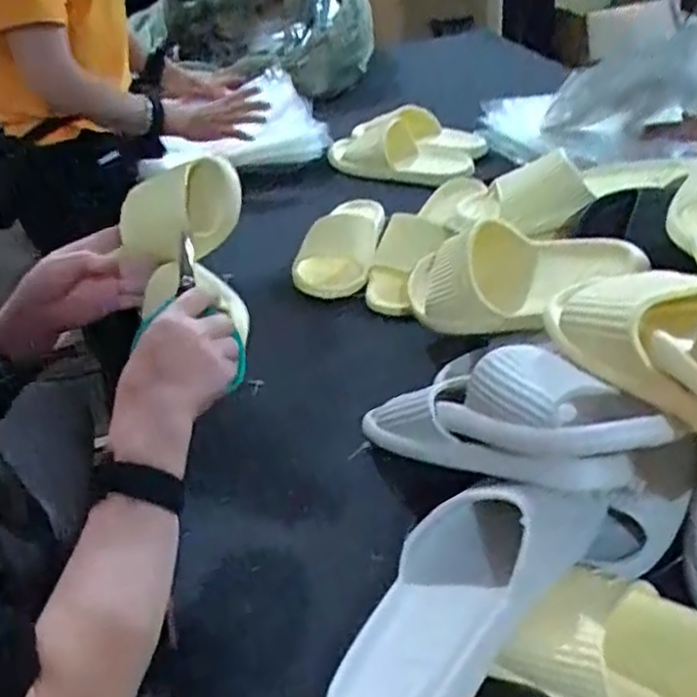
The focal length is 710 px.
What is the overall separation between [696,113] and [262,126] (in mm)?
746

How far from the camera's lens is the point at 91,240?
0.693m

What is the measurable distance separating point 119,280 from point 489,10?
194.9cm

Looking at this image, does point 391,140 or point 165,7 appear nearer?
point 391,140

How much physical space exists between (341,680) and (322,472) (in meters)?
0.250

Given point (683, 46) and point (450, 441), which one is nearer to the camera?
point (450, 441)

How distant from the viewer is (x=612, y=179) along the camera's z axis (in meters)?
0.835

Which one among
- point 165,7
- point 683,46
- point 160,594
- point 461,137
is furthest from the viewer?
point 165,7

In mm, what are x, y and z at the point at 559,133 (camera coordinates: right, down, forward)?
(355, -361, 1186)

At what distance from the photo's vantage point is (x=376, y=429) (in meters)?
0.639

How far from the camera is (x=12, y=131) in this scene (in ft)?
3.898

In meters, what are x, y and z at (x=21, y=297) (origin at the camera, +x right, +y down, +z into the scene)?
(-0.316, -0.050, 0.684)

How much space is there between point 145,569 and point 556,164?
0.585 metres

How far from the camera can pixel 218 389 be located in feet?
1.834

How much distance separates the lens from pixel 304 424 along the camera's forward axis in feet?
2.344

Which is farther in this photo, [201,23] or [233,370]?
[201,23]

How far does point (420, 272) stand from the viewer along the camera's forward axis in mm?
809

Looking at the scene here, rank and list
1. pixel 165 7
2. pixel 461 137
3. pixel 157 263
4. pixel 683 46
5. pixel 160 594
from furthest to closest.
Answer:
1. pixel 165 7
2. pixel 461 137
3. pixel 683 46
4. pixel 157 263
5. pixel 160 594

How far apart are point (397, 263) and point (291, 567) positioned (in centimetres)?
44.7

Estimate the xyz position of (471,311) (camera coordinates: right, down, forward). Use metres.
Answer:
(0.126, -0.038, 0.725)

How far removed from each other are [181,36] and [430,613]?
1681 mm

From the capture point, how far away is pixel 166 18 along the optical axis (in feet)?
5.640

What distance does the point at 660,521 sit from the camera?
531mm
